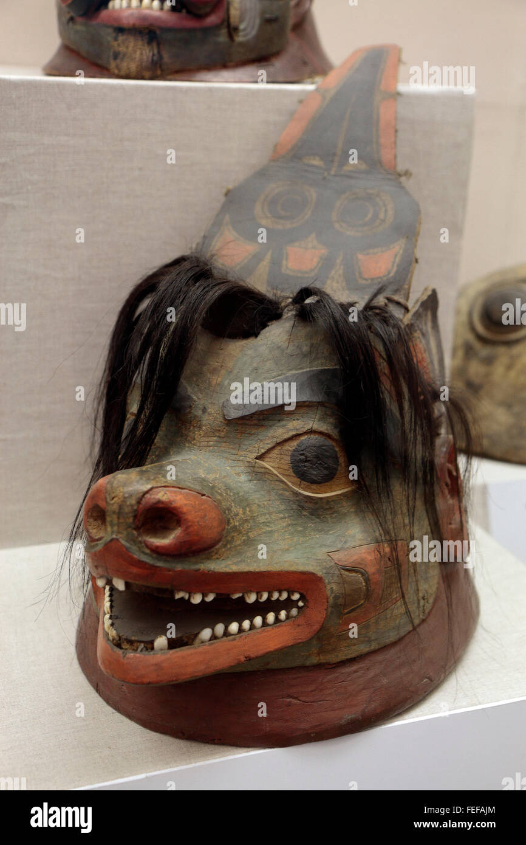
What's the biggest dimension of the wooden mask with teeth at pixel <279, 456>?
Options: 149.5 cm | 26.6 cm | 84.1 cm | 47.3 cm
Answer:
47.3 cm
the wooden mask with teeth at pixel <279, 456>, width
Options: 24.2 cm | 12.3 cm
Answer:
24.2 cm
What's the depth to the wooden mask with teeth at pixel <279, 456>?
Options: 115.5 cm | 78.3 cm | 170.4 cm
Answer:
78.3 cm
